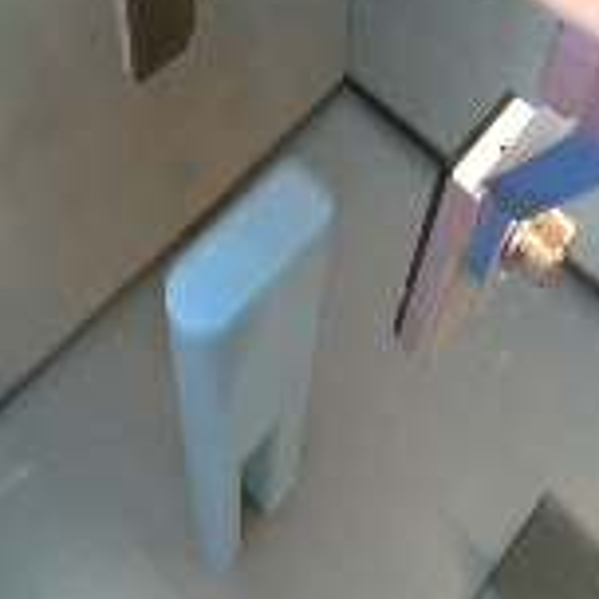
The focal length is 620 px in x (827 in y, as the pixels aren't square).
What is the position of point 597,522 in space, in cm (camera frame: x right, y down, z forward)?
(14.0, 7.9, 30.6)

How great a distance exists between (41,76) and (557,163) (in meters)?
0.265

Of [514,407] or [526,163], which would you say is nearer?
[526,163]

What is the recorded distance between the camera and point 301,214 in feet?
0.571

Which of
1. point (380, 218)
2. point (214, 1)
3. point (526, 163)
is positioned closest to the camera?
point (526, 163)

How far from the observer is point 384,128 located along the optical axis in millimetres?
409

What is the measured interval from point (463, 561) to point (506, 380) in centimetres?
8.0

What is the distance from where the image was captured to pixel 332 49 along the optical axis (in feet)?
1.335

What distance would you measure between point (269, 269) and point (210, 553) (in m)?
0.139

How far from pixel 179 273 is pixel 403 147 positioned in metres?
0.269

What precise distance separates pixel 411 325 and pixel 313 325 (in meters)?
0.070

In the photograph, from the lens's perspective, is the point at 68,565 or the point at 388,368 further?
the point at 388,368

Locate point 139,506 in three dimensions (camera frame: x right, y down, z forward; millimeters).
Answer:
(-76, 74, 287)

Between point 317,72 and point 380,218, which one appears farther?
point 317,72

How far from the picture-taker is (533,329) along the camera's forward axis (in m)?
0.350

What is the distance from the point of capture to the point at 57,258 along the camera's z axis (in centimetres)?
30.6

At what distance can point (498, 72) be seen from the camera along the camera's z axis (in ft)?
1.232

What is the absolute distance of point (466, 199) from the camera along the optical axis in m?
0.113

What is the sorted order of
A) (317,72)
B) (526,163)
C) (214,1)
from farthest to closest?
(317,72) > (214,1) > (526,163)

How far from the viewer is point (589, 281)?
0.366 metres

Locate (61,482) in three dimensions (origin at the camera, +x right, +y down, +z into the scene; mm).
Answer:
(-115, 66, 287)

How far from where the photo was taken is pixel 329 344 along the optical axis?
0.335 meters

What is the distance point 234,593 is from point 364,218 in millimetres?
181
